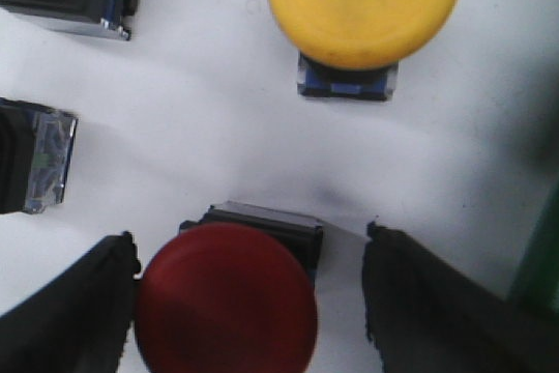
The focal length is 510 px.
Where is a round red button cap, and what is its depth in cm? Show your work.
Location: (225, 312)
Edges: (137, 294), (315, 338)
Apparent size = √((315 − 137)² + (338 − 294)²) = 183 px
Actual size ≈ 3.7 cm
Depth = focal length × actual size / apparent size = 510 × 3.7 / 183 = 10.3 cm
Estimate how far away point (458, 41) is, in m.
0.168
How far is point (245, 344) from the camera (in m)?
0.101
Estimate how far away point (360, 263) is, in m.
0.172
